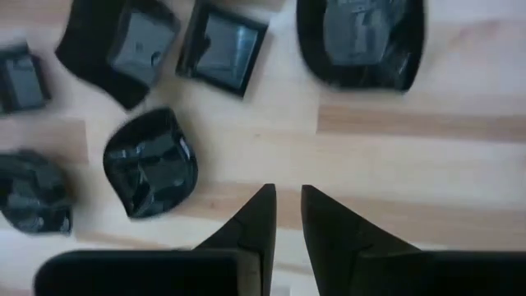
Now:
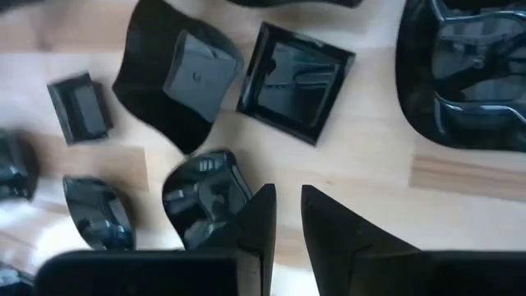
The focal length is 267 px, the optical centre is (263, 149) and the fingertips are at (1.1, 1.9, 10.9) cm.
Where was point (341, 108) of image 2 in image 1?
[261, 71]
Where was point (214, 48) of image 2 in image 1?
[155, 19]
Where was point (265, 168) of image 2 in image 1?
[203, 128]
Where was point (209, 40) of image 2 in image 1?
[151, 13]
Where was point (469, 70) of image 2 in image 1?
[350, 35]
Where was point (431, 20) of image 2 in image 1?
out of view
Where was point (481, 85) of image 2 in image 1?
[358, 45]
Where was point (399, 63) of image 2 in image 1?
[298, 28]
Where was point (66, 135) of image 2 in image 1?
out of view
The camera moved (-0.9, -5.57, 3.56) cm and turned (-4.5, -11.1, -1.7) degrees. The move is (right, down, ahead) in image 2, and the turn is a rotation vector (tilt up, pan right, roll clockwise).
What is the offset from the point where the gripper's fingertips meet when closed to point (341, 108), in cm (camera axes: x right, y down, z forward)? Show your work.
In image 1: (261, 71)
Lens distortion: small
Corrected for the turn = (261, 71) rotated by (4.5, 11.1, 1.7) degrees = (317, 47)
Shift in y = 47 - 108 = -61 px
Pixels from centre = 47 - 149 = -102 px
Depth = (focal length · move down - pixels from centre · move ahead) / shift = (267 · (-5.57) - (-102) · 3.56) / (-61) = (-1487.19 - (-363.12)) / (-61) = -1124.07 / (-61) = 18.4 cm
Right of the camera = (x - centre x) · depth / focal length = (341 - 263) · 18.4 / 267 = 5.4 cm
Down from the camera = (y - centre y) · depth / focal length = (108 - 149) · 18.4 / 267 = -2.8 cm
Offset = (right, down, depth) - fingertips = (5.4, -2.8, 18.4) - (1.1, 1.9, 10.9) = (4.3, -4.7, 7.5) cm
Between the fingers? no
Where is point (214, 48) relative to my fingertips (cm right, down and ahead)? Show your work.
In image 1: (155, 19)
Lens distortion: small
Corrected for the turn = (155, 19) rotated by (4.5, 11.1, 1.7) degrees = (212, -2)
Shift in y = -2 - 48 = -50 px
Pixels from centre = -2 - 149 = -151 px
Depth = (focal length · move down - pixels from centre · move ahead) / shift = (267 · (-5.57) - (-151) · 3.56) / (-50) = (-1487.19 - (-537.56)) / (-50) = -949.63 / (-50) = 19.0 cm
Right of the camera = (x - centre x) · depth / focal length = (214 - 263) · 19.0 / 267 = -3.5 cm
Down from the camera = (y - centre y) · depth / focal length = (48 - 149) · 19.0 / 267 = -7.2 cm
Offset = (right, down, depth) - fingertips = (-3.5, -7.2, 19.0) - (1.1, 1.9, 10.9) = (-4.6, -9.1, 8.1) cm
Between the fingers? no
